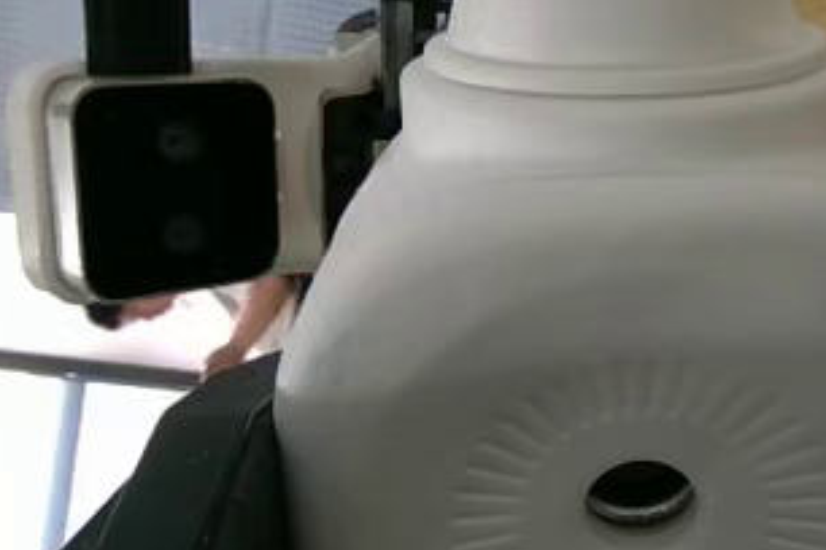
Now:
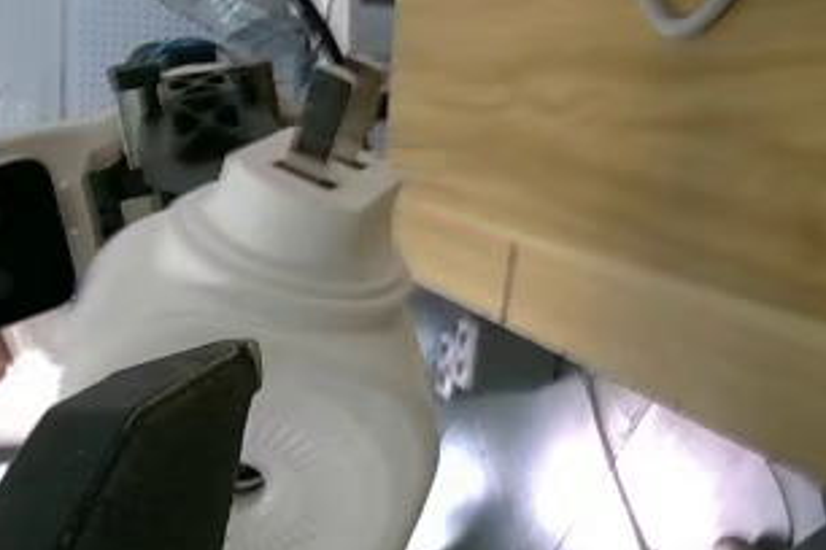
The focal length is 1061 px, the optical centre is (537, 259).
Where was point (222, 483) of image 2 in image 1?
on the gripper
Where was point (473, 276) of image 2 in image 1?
hidden
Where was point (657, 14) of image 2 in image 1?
out of view
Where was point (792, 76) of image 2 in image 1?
out of view
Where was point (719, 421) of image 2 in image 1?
out of view
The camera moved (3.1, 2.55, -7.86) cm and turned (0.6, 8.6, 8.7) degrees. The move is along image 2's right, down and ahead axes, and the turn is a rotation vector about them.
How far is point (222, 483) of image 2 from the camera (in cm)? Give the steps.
Same point in image 1: it moves with the camera, so can't triangulate
Estimated depth ≈ 9.6 cm
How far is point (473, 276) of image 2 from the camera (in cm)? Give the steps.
Same point in image 1: hidden, so can't triangulate
Estimated depth ≈ 63.3 cm
